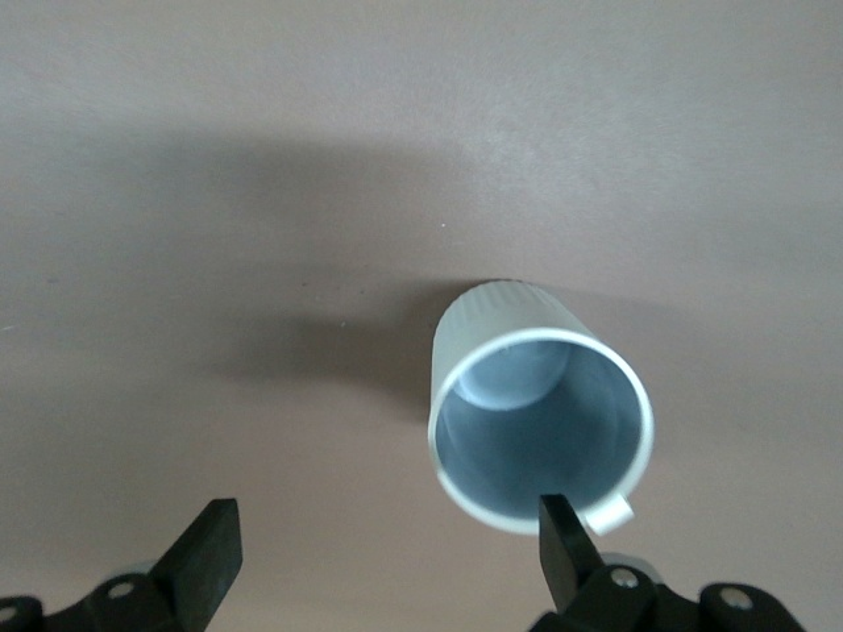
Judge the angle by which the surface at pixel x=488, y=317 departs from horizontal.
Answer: 88°
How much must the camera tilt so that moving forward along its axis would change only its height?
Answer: 17°
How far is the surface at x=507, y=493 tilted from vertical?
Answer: 3°
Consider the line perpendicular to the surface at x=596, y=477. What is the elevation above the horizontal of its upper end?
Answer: 4°
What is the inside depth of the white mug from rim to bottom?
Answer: 92 mm
